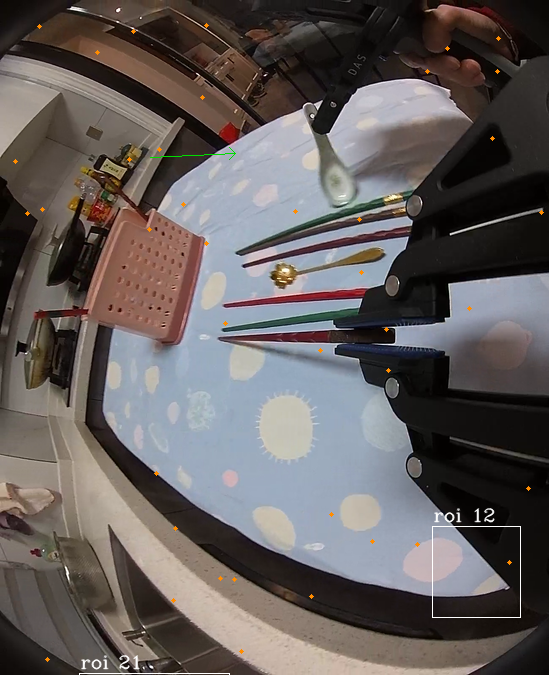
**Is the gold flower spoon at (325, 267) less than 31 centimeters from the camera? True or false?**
True

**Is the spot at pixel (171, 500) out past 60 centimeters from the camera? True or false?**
False

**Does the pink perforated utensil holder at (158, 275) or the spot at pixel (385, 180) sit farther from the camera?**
The pink perforated utensil holder at (158, 275)

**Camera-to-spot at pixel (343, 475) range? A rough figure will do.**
Approximately 18 centimeters

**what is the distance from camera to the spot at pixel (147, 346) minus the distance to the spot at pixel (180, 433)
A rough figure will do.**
Approximately 11 centimeters

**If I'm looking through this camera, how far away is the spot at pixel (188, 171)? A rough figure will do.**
Approximately 92 centimeters

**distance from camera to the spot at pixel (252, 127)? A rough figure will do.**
Approximately 202 centimeters

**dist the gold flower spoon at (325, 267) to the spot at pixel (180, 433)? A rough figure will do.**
Approximately 27 centimeters

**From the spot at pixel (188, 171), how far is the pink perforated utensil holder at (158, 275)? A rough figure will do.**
Approximately 90 centimeters

